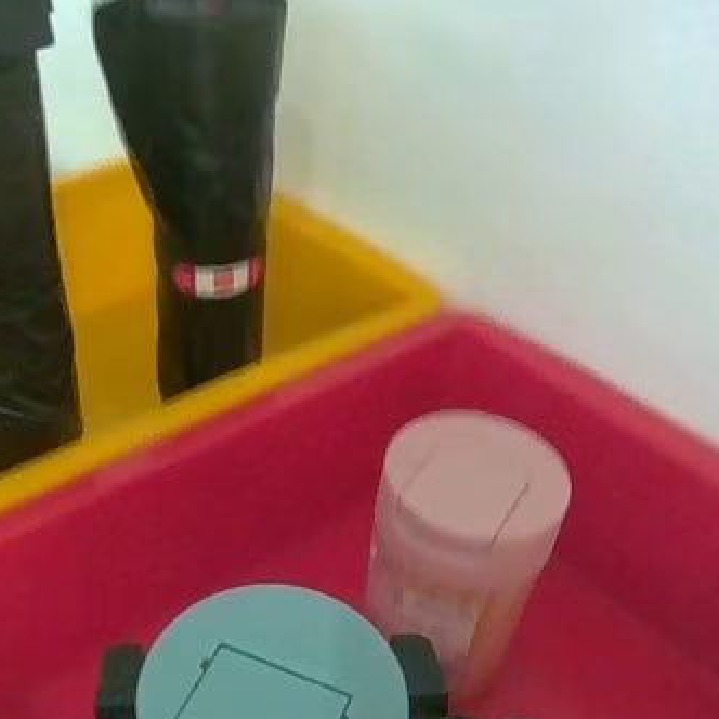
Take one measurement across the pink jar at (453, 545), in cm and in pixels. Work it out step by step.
True size ≈ 4.5 cm
Edge pixels: (375, 508), (533, 583)
Size in the image = √((533 - 375)² + (583 - 508)²) = 175 px
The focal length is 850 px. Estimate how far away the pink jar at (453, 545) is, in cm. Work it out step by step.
Depth = focal length · true size / size in the image = 850 · 4.5 / 175 = 21.9 cm
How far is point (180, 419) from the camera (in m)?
0.26
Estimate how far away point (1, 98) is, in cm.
20.9
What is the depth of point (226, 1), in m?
0.25
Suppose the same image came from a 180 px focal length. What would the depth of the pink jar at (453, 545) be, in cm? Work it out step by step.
Depth = focal length · true size / size in the image = 180 · 4.5 / 175 = 4.6 cm
